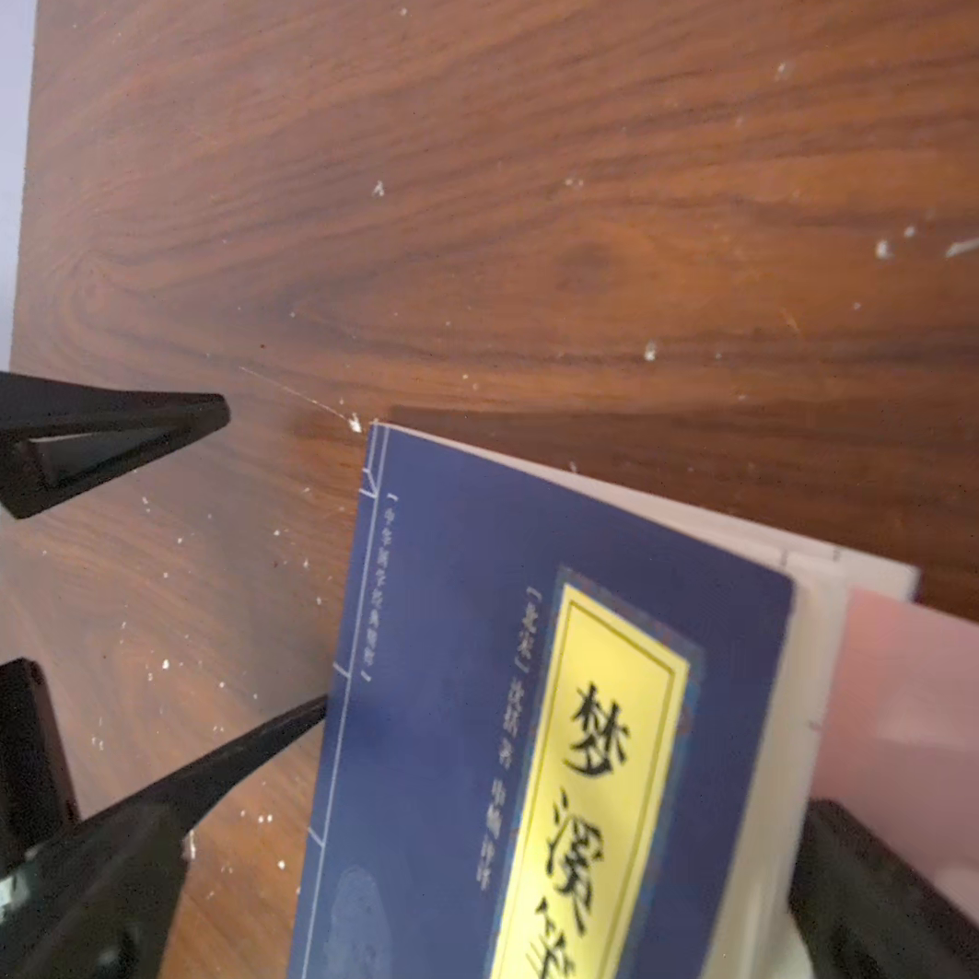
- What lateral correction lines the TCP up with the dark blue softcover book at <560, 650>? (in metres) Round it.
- 0.02 metres right
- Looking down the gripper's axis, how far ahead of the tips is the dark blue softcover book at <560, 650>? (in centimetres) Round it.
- 3 centimetres
